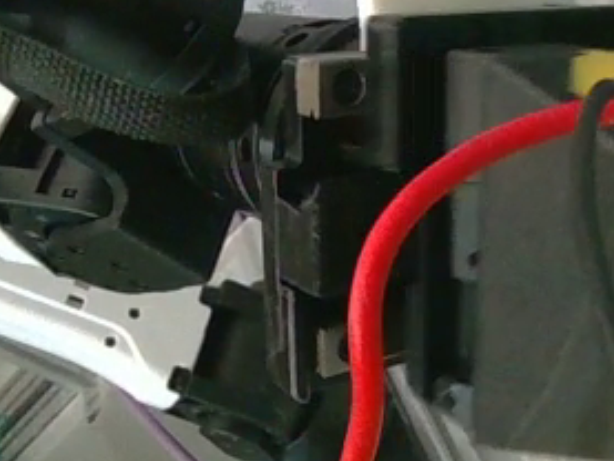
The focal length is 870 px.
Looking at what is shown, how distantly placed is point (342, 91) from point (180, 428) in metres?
0.597

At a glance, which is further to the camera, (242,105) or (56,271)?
(56,271)

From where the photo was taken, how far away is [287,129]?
14.8 cm

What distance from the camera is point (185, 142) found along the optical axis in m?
0.202

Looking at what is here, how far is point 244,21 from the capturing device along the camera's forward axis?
0.734 feet

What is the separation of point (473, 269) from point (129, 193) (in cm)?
13.0

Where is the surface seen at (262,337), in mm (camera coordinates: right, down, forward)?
(-23, 56, 455)

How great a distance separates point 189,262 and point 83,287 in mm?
193

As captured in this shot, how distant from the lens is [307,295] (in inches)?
5.80

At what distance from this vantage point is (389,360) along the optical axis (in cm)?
15.9

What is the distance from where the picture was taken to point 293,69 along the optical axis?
14.1 centimetres

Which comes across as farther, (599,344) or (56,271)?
(56,271)

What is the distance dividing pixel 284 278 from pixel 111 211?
0.109 meters

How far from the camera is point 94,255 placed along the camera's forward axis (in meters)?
0.261

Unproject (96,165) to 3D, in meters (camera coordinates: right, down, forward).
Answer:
(-0.057, -0.018, 0.238)

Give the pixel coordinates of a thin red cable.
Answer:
[375, 251]

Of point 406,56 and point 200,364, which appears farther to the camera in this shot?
point 200,364

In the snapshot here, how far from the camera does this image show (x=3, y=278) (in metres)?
0.419
